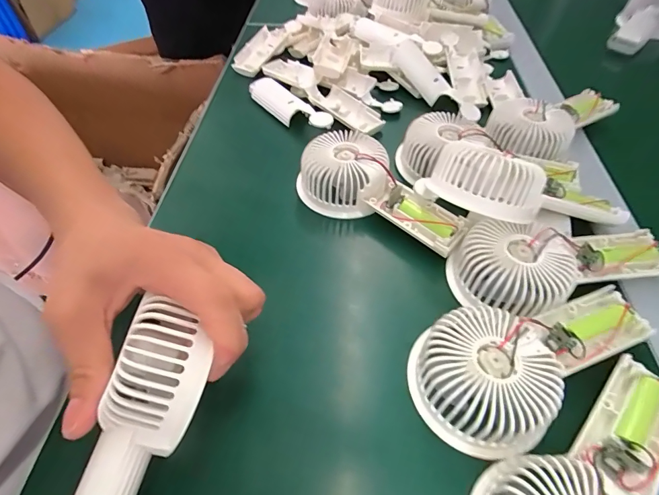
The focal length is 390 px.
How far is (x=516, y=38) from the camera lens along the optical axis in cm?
53.5

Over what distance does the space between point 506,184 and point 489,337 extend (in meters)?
0.114

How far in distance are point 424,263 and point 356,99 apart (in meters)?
0.224

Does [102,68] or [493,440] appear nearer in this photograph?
[493,440]

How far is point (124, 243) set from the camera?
206 mm

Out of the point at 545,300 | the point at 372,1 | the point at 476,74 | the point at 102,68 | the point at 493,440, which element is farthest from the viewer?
the point at 102,68

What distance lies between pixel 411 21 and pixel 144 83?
0.536 meters

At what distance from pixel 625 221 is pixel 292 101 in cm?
34.6

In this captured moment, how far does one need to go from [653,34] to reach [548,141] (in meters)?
0.397

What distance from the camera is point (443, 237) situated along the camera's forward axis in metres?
0.314

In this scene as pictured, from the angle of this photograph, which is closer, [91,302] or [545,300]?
[91,302]

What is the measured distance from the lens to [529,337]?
0.237 m

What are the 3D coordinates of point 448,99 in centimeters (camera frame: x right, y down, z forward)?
(13.9, -17.3, 45.2)

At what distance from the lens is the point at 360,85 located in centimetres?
46.3

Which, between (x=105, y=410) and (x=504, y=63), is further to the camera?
(x=504, y=63)

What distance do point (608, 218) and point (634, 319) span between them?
9.5 cm

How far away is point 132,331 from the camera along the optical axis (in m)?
0.203

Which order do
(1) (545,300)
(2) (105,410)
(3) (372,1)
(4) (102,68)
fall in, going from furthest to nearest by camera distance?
(4) (102,68)
(3) (372,1)
(1) (545,300)
(2) (105,410)

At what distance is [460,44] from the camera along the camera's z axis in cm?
50.6

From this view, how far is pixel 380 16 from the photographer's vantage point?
1.815 feet

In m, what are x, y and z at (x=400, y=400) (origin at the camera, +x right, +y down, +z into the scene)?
(0.084, 0.181, 0.456)

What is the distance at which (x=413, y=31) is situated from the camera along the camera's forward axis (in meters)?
0.504

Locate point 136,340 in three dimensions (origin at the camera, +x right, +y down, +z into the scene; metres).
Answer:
(-0.101, 0.049, 0.201)
